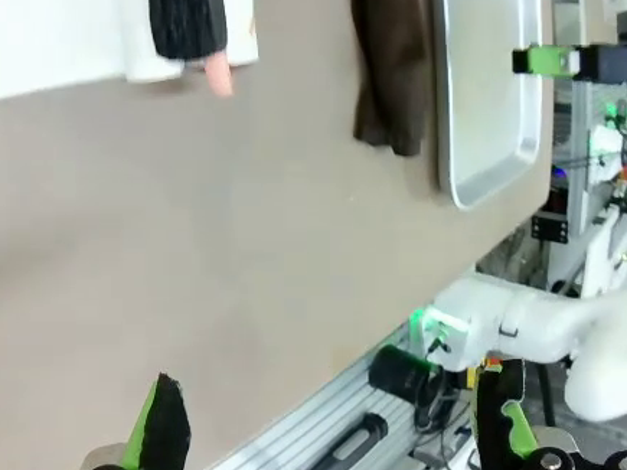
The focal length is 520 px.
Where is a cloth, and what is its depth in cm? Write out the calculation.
Pixel: (389, 62)
Endpoints: (360, 66), (425, 65)
Span in pixels = sqrt((425 - 360)^2 + (66 - 65)^2) = 65 px
Actual span: about 6.0 cm
Distance = focal length * actual span / span in pixels = 520 * 6.0 / 65 = 48.0 cm
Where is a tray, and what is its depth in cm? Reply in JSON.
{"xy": [489, 46], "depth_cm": 62.3}
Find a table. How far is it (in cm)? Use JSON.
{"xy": [111, 235], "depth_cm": 32.2}
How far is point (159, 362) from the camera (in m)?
0.366
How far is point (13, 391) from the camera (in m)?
0.289
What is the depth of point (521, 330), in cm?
79.2
